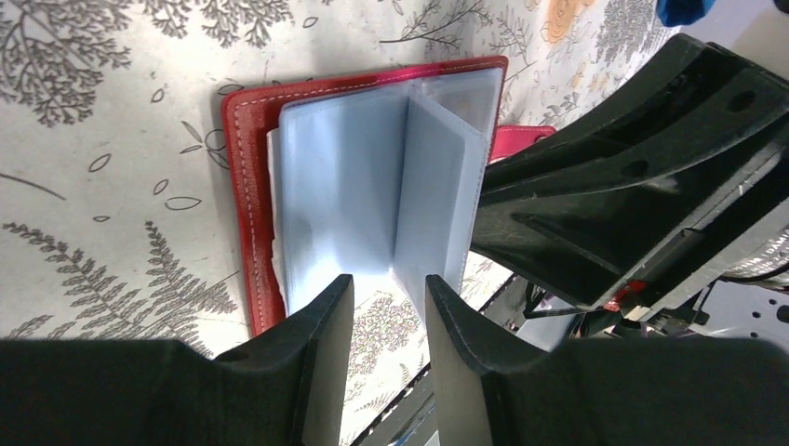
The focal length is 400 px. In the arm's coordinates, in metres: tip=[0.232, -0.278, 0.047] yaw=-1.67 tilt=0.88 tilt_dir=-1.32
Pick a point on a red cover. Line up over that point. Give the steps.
Red cover: pixel (250, 106)
Where the gripper would land: (339, 246)
Offset right in the image ≈ -0.024 m
Offset up in the image ≈ 0.063 m
Image right, in the arm's axes = (cos(yaw), sin(yaw)) = (cos(-1.67), sin(-1.67)) = (-0.099, -0.995)
Image up, in the arm's axes = (-sin(yaw), cos(yaw)) = (0.995, -0.099)
Move = offset right · image right + offset up · image up = -0.024 · (-0.099, -0.995) + 0.063 · (0.995, -0.099) = (0.065, 0.018) m
Target = tip + move = (0.232, -0.278) + (0.065, 0.018) = (0.297, -0.260) m
Distance to move = √(0.065² + 0.018²) = 0.067 m
Already lined up (within 0.02 m)? 0.067 ≥ 0.02, so no
